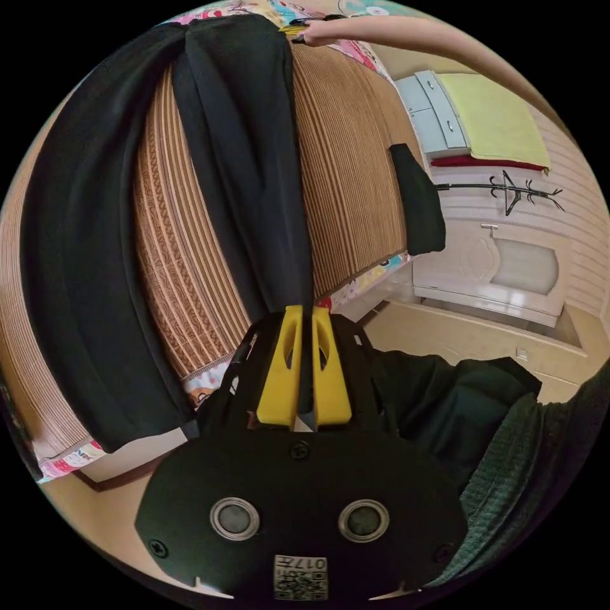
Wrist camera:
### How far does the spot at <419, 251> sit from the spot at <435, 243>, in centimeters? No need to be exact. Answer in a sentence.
As the crow flies, the spot at <435, 243> to the spot at <419, 251> is 7 centimeters.

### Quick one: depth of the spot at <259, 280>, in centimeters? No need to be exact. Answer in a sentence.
Seen from the camera, the spot at <259, 280> lies at a depth of 23 centimeters.

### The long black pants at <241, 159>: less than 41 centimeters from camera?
yes

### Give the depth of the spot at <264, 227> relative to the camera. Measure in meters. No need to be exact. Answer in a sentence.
From where the picture was taken, the spot at <264, 227> is about 0.21 meters away.

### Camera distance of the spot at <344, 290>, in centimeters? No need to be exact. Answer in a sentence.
The distance between the lens and the spot at <344, 290> is 38 centimeters.

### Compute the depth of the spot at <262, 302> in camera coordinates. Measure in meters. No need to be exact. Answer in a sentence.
Measured from the camera, the spot at <262, 302> is 0.23 meters away.

